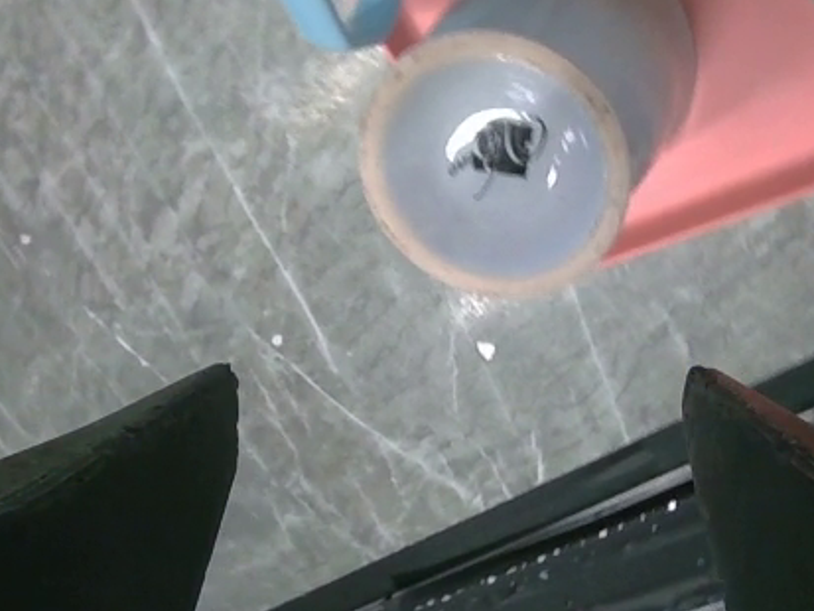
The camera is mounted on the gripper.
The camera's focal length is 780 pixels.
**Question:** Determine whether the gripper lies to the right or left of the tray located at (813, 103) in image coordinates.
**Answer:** Left.

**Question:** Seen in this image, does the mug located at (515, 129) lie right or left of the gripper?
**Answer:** Right.

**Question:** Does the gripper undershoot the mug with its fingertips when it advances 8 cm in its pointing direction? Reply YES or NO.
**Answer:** NO.

